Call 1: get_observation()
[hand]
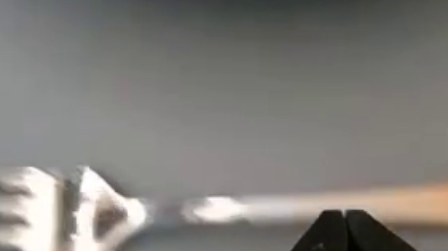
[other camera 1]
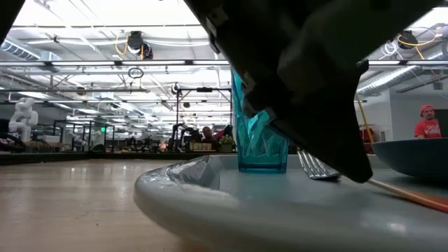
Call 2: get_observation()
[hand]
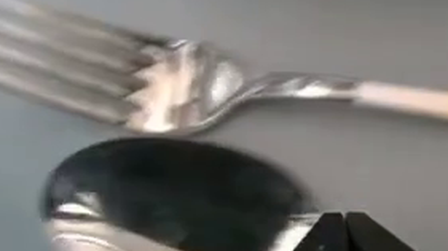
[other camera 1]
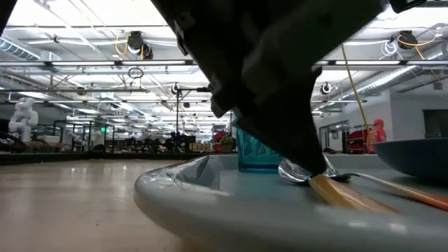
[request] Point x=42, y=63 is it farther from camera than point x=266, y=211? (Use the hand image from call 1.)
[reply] Yep
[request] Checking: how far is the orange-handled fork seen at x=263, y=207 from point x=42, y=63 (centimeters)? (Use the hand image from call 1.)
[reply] 6.8 centimeters
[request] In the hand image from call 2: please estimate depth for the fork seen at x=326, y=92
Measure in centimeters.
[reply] 12.4 centimeters
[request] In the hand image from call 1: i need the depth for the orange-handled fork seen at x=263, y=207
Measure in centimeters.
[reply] 11.4 centimeters
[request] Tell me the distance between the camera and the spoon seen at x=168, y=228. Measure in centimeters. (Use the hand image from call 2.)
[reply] 11.4 centimeters
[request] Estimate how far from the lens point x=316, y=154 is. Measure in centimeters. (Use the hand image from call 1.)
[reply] 11.5 centimeters
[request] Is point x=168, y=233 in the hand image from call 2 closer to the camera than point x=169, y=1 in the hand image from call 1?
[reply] Yep
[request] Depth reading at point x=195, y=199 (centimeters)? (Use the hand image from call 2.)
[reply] 11.5 centimeters
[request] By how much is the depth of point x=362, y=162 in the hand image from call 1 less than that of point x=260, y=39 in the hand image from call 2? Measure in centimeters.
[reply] 2.2 centimeters
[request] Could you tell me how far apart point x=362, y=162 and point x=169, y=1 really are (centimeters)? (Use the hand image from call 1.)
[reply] 6.4 centimeters
